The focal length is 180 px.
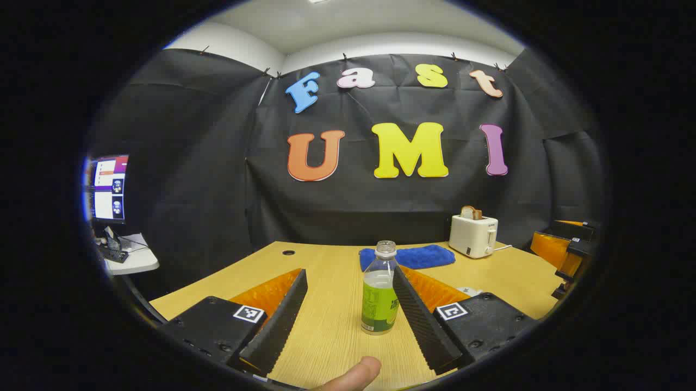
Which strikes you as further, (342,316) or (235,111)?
(235,111)

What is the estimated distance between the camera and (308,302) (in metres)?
0.300

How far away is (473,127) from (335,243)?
0.911 meters

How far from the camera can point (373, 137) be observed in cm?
70.5

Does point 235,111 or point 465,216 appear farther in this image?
point 235,111

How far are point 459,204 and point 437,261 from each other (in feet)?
1.097

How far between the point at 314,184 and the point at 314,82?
0.698 meters

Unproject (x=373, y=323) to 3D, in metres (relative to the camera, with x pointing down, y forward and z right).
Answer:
(0.217, 0.201, 0.040)

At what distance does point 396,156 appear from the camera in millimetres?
686

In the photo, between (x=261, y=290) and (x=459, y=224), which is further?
(x=459, y=224)

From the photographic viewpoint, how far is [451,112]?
0.631 m

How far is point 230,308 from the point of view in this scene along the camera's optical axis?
60 millimetres

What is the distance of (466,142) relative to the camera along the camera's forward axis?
0.619m

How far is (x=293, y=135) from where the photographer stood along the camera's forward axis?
0.783m

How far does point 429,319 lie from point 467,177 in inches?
30.12

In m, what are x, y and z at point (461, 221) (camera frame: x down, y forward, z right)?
(0.093, 0.543, 0.424)

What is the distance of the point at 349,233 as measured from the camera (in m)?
0.736
